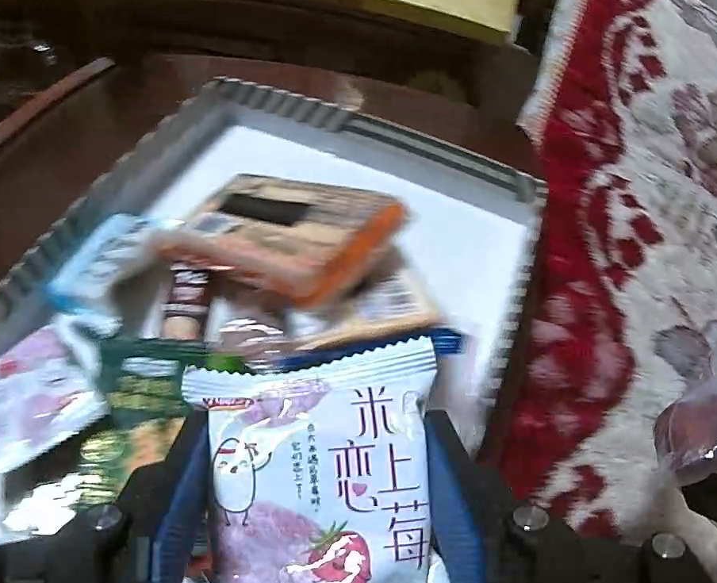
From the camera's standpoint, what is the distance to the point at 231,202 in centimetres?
23.1

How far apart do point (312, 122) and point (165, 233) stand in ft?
0.411

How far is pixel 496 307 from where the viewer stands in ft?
0.844

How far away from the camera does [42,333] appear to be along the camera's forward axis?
0.191 meters

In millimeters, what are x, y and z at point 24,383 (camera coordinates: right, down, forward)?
(-140, 39, 169)

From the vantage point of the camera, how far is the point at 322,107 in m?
0.291

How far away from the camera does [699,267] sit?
0.317 m

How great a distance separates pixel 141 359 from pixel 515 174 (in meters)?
0.223

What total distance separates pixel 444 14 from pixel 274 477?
0.511m

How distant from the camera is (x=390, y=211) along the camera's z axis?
0.195m

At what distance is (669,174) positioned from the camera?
378 millimetres

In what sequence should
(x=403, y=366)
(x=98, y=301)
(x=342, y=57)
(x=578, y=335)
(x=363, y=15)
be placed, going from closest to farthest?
(x=403, y=366)
(x=98, y=301)
(x=578, y=335)
(x=363, y=15)
(x=342, y=57)

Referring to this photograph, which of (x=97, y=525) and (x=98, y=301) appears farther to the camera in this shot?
(x=98, y=301)

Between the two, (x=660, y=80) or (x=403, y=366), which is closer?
(x=403, y=366)

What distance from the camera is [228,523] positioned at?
0.096 meters

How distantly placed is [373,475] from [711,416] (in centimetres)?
10.0

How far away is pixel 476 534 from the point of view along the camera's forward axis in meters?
0.076

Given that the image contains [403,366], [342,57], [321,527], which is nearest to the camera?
[321,527]

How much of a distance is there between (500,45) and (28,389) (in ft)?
1.724

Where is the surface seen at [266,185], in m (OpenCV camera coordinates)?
(-0.045, -0.052, 0.233)

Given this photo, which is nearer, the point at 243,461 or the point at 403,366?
the point at 243,461

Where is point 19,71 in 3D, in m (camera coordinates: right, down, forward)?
(-0.699, -0.470, 0.764)

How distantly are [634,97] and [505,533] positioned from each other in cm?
49.7
